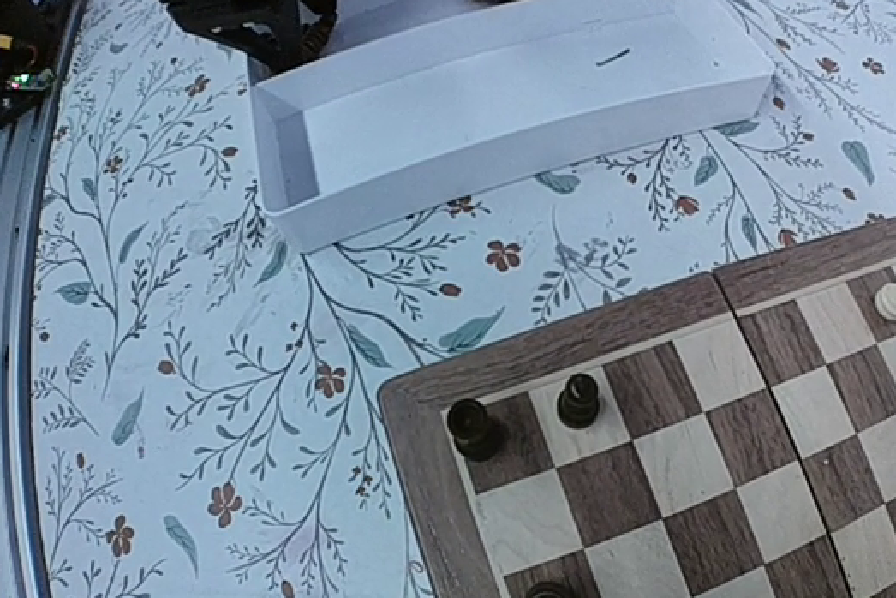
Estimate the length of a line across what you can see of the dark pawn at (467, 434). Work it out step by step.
Physical span ~ 1.4 cm
Opposite edges: (455, 445), (489, 416)
Span in pixels = sqrt((489 - 455)**2 + (445 - 416)**2) = 45 px
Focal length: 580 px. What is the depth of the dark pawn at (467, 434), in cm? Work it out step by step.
Distance from the camera = focal length * physical span / span in pixels = 580 * 1.4 / 45 = 18.0 cm
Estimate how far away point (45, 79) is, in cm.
33.0
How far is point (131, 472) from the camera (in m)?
0.235
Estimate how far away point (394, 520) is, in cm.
22.6
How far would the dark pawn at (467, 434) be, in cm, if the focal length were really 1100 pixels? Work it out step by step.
Distance from the camera = focal length * physical span / span in pixels = 1100 * 1.4 / 45 = 34.2 cm
